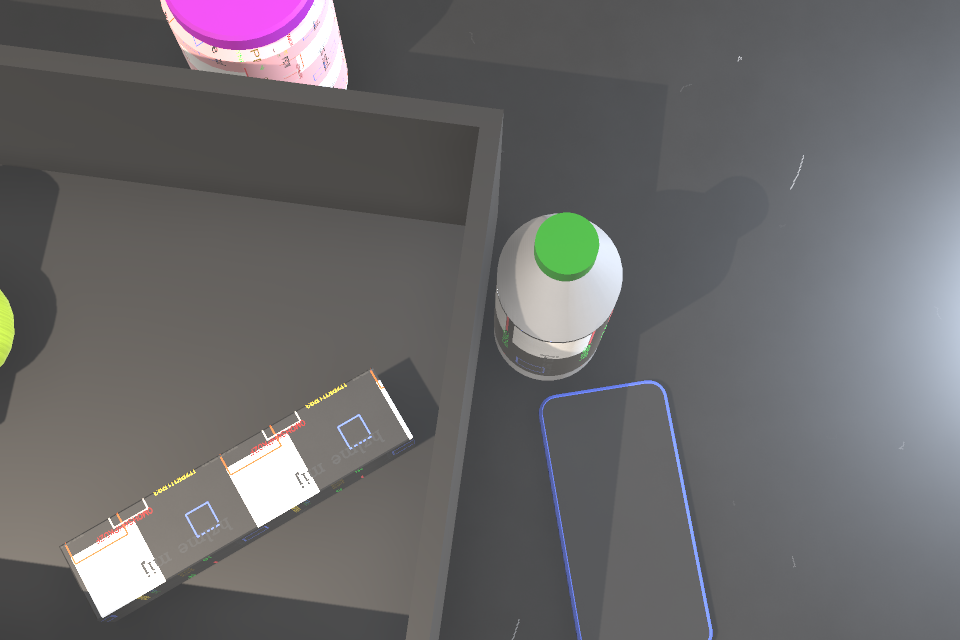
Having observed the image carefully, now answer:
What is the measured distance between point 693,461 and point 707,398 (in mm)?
38

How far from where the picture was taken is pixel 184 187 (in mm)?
841

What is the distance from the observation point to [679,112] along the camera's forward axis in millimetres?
859

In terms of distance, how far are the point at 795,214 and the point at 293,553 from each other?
358 mm

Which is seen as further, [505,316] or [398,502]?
[398,502]

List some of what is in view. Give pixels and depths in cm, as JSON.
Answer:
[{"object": "bottle", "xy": [555, 295], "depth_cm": 67.8}]

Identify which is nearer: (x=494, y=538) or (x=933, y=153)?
(x=494, y=538)

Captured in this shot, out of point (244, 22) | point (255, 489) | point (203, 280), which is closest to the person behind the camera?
point (244, 22)

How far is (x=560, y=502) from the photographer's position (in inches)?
31.37

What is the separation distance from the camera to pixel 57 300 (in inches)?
32.57

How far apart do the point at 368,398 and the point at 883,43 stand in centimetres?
39.0

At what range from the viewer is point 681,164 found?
85.1 cm

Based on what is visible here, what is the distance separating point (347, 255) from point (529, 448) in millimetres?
157

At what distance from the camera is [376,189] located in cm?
79.3

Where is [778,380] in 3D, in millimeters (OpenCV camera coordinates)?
(175, 35, 822)

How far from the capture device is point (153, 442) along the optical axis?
0.809m

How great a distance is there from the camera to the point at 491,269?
836 mm

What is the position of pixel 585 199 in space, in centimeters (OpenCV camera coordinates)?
(6.4, -7.3, 84.6)
